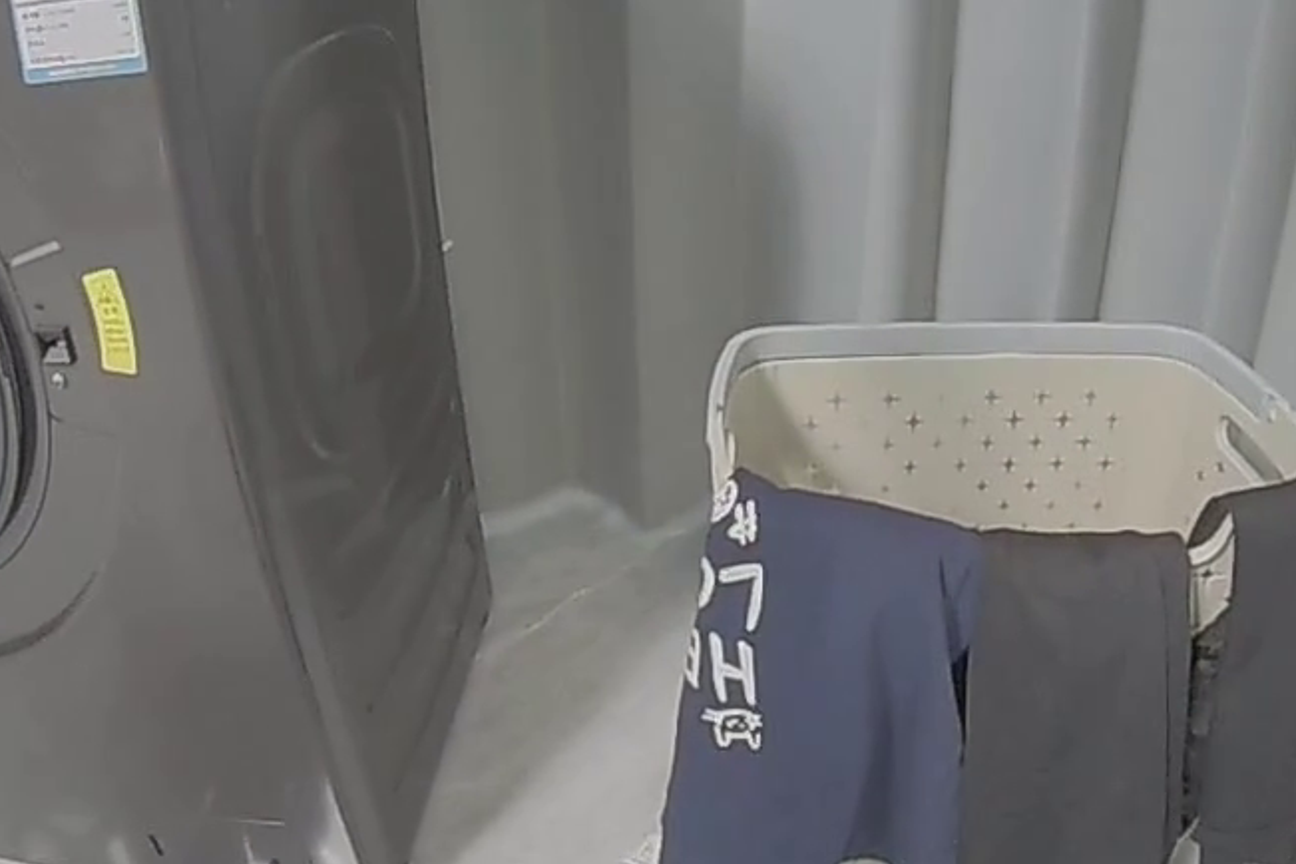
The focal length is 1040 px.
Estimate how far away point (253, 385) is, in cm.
51.1
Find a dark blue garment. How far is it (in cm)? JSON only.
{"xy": [829, 634], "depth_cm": 53.3}
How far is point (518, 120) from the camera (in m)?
1.001
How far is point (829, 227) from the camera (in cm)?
102.8
